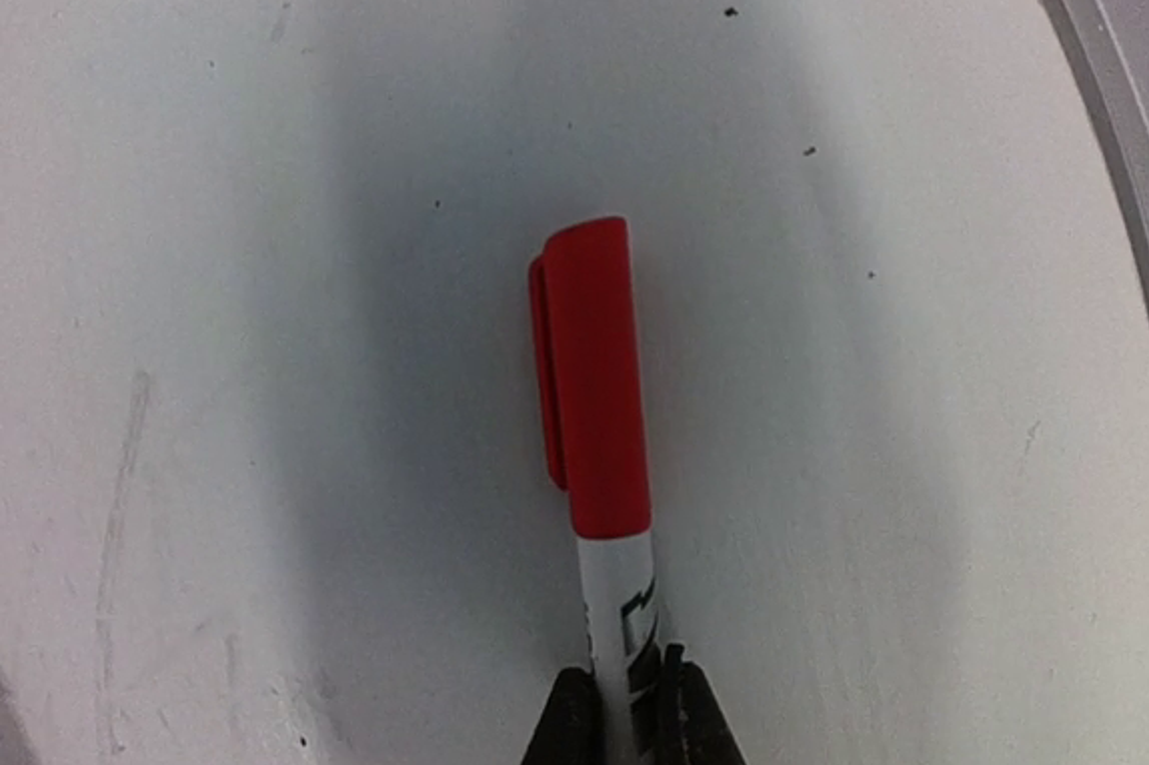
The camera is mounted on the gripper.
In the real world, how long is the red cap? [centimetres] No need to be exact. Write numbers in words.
four centimetres
